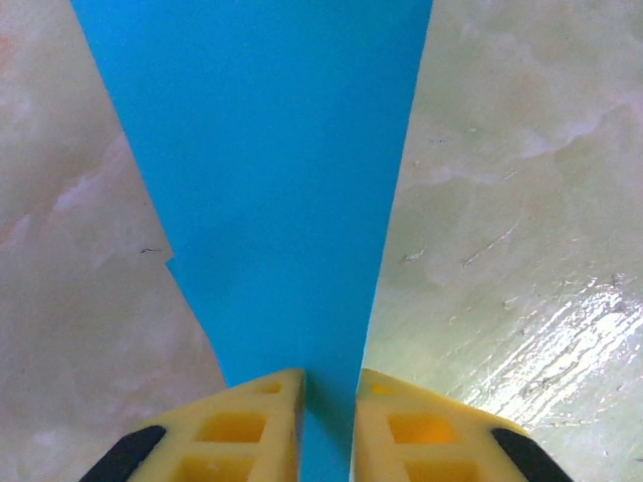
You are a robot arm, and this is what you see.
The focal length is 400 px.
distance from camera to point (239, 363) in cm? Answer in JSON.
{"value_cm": 11.1}
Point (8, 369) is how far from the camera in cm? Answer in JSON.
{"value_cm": 12.2}
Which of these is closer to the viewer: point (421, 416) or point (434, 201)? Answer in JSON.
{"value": "point (421, 416)"}
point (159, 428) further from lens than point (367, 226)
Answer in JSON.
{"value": false}
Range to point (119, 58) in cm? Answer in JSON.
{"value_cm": 12.2}
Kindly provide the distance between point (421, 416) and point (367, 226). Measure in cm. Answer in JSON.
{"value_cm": 5.2}
